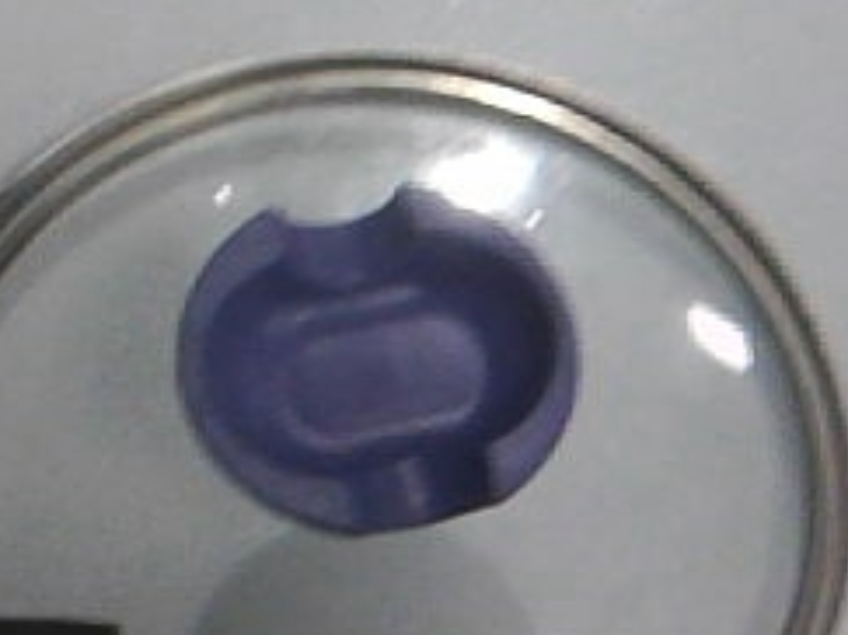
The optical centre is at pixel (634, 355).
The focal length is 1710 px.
How is the lid positioned relative to the camera? Give its x, y, z in m, where the axes are x right, y up, z forward.
(-0.042, -0.022, 0.252)
Please state where the blue knob is relative to the camera as three numbers (x, y, z) in m, using axes x right, y up, z forward.
(-0.040, -0.002, 0.264)
